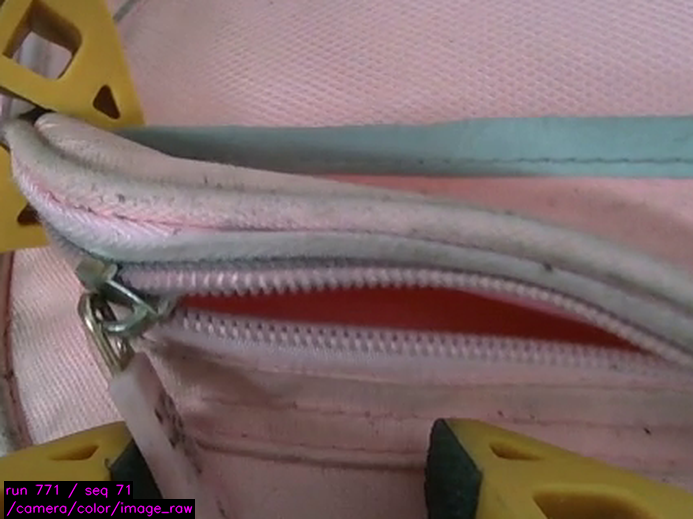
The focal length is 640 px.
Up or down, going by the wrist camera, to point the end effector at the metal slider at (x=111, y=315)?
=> up
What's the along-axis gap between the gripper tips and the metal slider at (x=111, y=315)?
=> 0.8 cm
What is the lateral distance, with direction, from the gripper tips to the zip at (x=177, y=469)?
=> 1.7 cm left
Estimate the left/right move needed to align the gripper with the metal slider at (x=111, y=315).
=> 2.8 cm left
